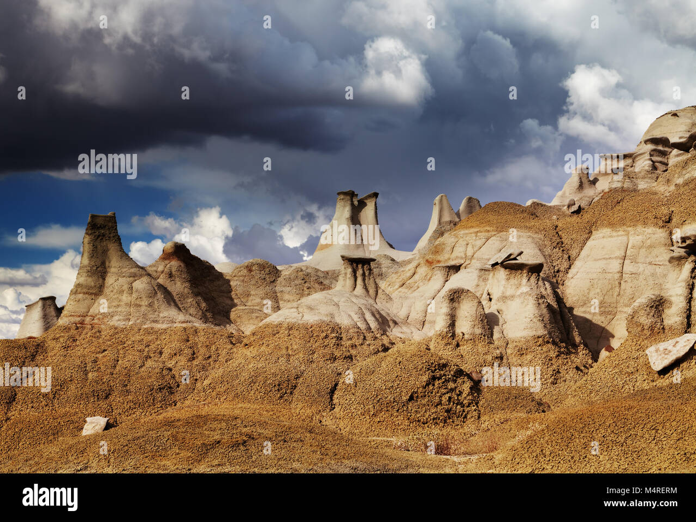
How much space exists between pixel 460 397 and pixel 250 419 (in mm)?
6807

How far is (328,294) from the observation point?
28034mm

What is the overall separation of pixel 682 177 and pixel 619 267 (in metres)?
5.96

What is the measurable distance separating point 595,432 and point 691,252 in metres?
14.2

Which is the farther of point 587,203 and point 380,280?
point 380,280

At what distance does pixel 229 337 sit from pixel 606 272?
1716 cm

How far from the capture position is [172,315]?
27.4m

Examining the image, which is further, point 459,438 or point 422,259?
point 422,259

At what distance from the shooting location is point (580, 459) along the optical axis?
41.6ft

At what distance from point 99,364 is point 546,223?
74.2 feet

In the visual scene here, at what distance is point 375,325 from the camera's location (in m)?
26.6

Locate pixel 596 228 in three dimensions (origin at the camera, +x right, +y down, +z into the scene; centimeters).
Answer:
(1230, -161, 3117)

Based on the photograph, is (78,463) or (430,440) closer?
(78,463)

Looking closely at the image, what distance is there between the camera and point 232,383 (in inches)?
864

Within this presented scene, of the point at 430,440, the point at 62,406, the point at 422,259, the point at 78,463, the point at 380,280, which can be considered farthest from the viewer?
the point at 380,280

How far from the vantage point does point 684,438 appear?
1261 centimetres

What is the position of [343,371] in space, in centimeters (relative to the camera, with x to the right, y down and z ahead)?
(-17, 393, 2248)

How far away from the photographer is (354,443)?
16.1 metres

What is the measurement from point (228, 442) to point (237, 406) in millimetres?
6261

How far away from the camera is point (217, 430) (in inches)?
598

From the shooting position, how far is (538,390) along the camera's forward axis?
72.8ft

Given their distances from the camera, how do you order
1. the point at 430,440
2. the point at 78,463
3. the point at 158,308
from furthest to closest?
1. the point at 158,308
2. the point at 430,440
3. the point at 78,463

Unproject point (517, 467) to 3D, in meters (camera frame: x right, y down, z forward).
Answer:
(3.46, 4.23, 12.87)
